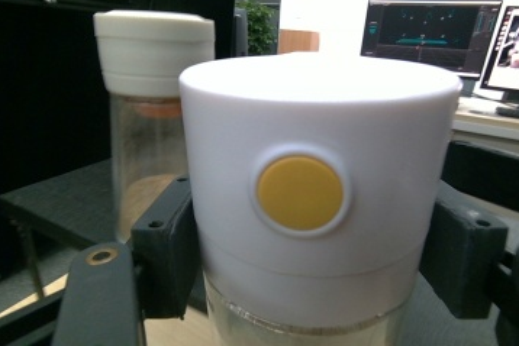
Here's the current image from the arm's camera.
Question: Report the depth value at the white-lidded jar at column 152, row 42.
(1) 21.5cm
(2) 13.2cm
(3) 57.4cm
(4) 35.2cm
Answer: (2)

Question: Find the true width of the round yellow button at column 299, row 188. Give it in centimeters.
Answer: 1.6cm

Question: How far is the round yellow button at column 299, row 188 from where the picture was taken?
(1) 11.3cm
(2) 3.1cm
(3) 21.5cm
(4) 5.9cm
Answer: (4)

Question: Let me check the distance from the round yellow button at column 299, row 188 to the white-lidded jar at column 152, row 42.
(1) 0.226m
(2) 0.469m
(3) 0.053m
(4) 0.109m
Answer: (4)

